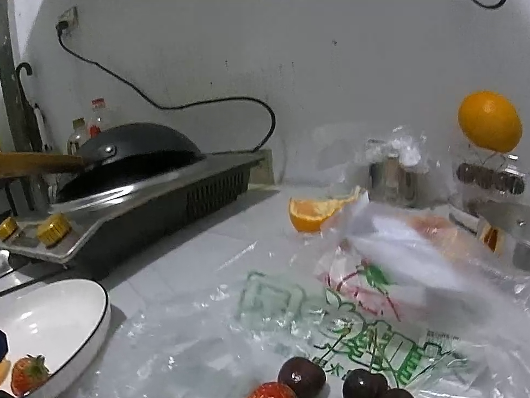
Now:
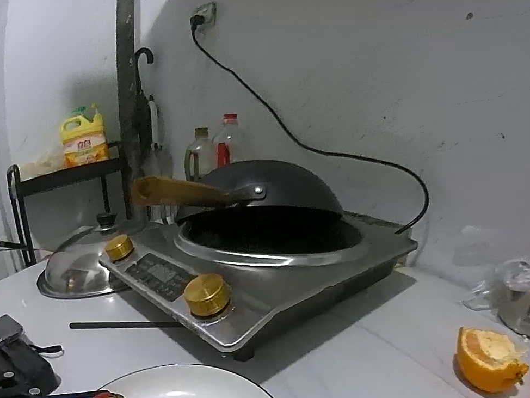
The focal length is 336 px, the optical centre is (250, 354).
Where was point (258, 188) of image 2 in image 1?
[109, 147]
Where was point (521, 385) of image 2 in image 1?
hidden
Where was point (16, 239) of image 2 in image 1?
out of view
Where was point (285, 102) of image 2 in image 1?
[143, 75]
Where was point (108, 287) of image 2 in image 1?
[10, 268]
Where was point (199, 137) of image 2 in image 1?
[77, 127]
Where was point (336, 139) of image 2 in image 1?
[190, 93]
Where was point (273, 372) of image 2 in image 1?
[122, 280]
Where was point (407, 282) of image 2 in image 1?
[270, 194]
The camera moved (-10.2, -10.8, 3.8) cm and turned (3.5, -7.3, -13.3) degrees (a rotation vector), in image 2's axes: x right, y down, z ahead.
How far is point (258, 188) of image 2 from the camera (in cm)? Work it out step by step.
In image 1: (109, 147)
Lens distortion: too large to triangulate
Depth by eye ≈ 43.9 cm
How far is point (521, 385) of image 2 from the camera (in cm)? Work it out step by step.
In image 1: hidden, so can't triangulate
Depth by eye ≈ 31.1 cm
